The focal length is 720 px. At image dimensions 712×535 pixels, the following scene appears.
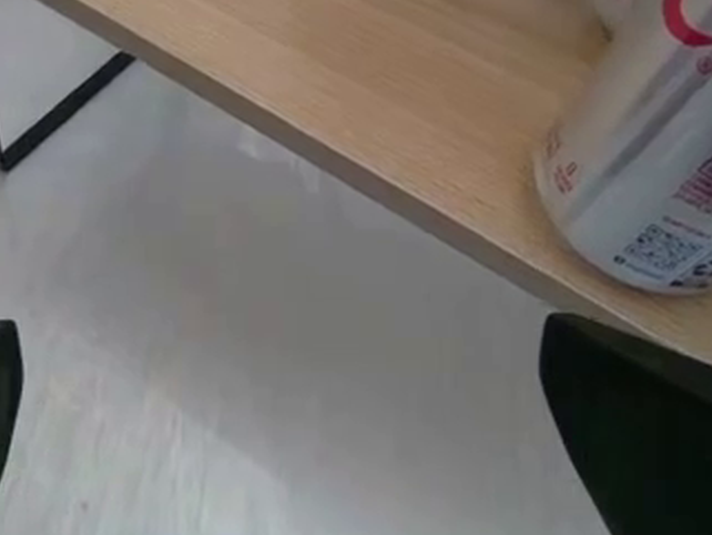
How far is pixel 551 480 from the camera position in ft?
1.15

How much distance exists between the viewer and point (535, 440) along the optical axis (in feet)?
1.18

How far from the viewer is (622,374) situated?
10.1 centimetres

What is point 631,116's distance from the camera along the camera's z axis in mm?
190

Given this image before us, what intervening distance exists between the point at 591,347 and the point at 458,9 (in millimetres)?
200

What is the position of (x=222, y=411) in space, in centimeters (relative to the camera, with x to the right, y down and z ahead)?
(-6.0, 6.5, 32.4)

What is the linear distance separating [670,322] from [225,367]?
0.19 metres

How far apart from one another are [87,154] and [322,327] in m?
0.16

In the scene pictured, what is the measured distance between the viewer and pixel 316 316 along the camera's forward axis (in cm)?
36.2

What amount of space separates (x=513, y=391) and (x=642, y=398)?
0.915 ft

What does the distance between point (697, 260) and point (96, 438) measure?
0.765 feet

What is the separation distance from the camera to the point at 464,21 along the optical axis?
274 millimetres

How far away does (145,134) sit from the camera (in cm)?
39.4

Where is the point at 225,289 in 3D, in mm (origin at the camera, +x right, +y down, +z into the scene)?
(-66, 11, 356)

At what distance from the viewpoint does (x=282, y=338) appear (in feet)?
1.15

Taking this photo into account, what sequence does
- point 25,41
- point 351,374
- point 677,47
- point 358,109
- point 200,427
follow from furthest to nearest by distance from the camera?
1. point 25,41
2. point 351,374
3. point 200,427
4. point 358,109
5. point 677,47

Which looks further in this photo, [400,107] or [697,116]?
[400,107]

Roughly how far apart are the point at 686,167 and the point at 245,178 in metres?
0.25

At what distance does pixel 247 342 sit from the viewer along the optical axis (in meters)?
0.34

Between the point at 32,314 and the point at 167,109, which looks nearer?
the point at 32,314

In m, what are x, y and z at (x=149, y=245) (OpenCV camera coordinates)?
(-0.105, -0.011, 0.358)

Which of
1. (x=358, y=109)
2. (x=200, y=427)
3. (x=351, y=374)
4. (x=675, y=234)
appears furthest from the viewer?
(x=351, y=374)
